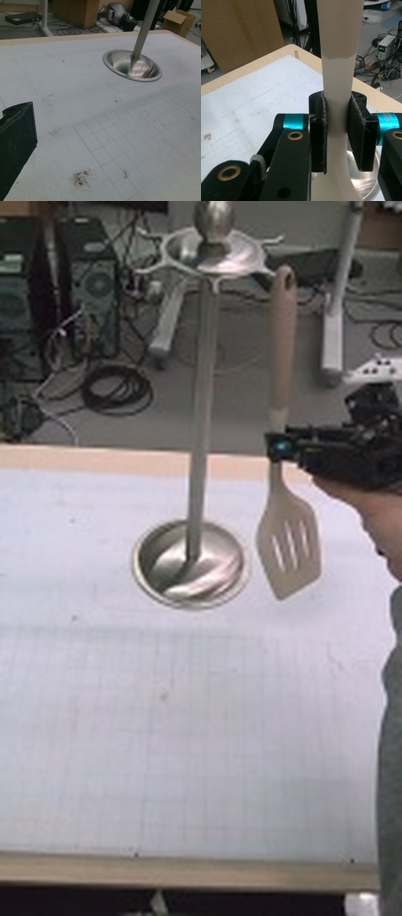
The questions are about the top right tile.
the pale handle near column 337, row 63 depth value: 0.083 m
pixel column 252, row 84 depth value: 0.573 m
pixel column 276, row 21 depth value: 1.878 m
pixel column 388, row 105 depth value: 0.411 m
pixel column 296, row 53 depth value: 0.682 m
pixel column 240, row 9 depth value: 1.687 m
